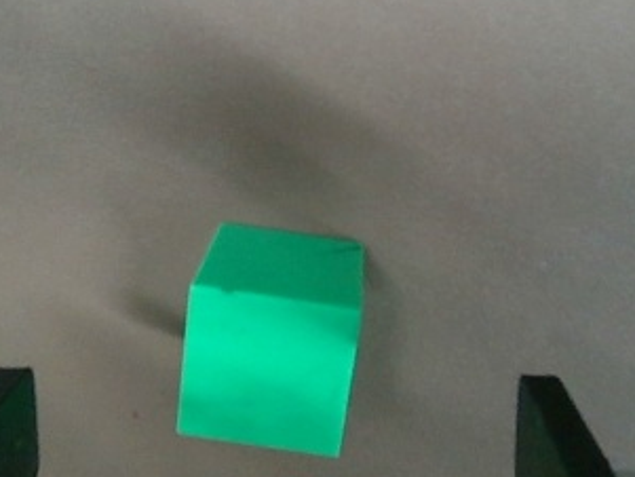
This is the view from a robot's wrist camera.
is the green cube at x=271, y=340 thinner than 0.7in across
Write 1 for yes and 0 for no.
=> 0
